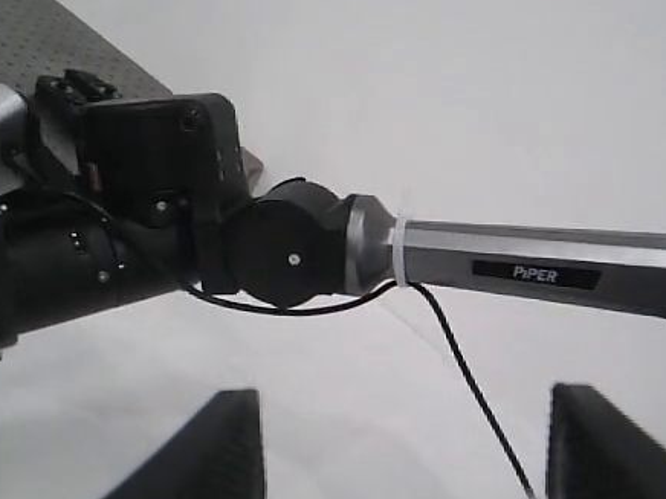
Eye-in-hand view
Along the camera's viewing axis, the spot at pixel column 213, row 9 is 1029 mm out.
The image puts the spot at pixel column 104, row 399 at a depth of 590 mm.
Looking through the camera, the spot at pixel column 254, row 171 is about 1009 mm away.
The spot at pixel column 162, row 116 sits 379 mm from the camera.
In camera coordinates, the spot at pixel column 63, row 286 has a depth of 382 mm.
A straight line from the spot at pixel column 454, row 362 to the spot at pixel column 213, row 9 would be 566 mm long.
